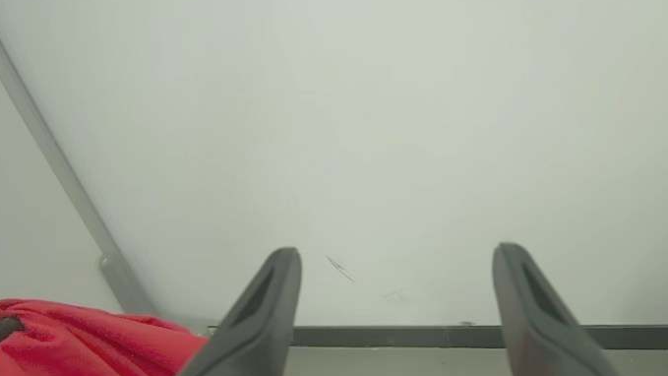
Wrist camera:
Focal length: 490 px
(1) Estimate the distance between the camera and point [416, 154]. Use meters. Leave out the unit.
Solution: 0.64
(2) Depth of point [108, 179] from the viewer, in meters? Leave out the unit.
Solution: 0.87
(3) I'd like the distance from the camera to point [473, 236]. Use meters. Leave out the unit.
Solution: 0.67
(4) Looking at this photo, is point [16, 326] or point [603, 111] farther from where the picture was taken?
Solution: point [603, 111]
(5) What's the as-the-crow-flies distance from point [473, 236] to point [396, 244], in meters? Leave out the unit.
Solution: 0.12
(6) Does the gap between the lens and point [602, 333] exceed 1 m? (Y/N)
Solution: N
(7) Camera distance of point [396, 244], in meters? Leave out the unit.
Solution: 0.72
